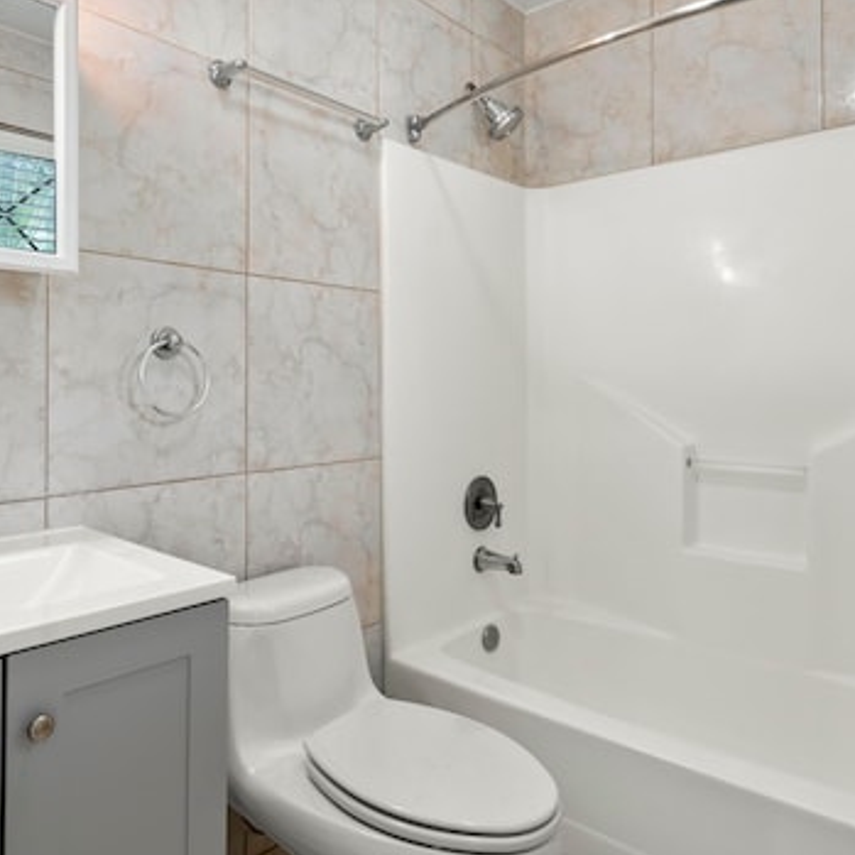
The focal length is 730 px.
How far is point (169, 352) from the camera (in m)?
1.538
